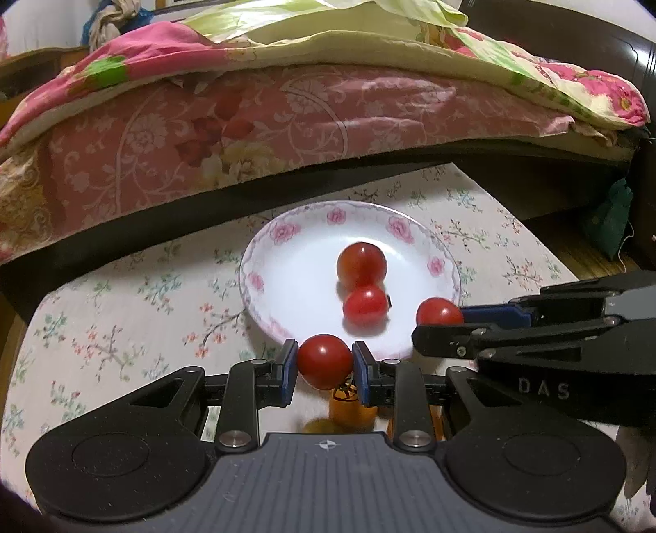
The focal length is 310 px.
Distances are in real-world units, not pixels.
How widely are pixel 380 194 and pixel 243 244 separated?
176 millimetres

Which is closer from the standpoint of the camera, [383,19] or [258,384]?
[258,384]

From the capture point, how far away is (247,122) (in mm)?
268

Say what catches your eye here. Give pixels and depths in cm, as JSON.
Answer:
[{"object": "plate", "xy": [286, 262], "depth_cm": 28.2}]

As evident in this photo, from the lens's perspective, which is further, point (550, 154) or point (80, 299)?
point (550, 154)

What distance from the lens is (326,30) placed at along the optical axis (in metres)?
0.27

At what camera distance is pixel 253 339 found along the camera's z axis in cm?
23.7

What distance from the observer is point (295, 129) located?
288 millimetres

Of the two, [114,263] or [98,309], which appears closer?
[98,309]

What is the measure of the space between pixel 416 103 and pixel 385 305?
0.26 m

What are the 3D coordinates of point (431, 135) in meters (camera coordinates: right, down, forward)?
(0.131, -0.181, 0.346)

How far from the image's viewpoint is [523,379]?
0.08m

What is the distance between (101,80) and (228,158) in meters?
0.16

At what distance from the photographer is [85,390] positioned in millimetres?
182

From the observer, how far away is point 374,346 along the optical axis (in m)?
0.23

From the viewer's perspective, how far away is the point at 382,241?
306mm

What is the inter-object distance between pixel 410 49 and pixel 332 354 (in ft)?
1.18

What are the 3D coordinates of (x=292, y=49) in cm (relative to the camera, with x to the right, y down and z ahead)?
(-3.5, -22.4, 23.8)
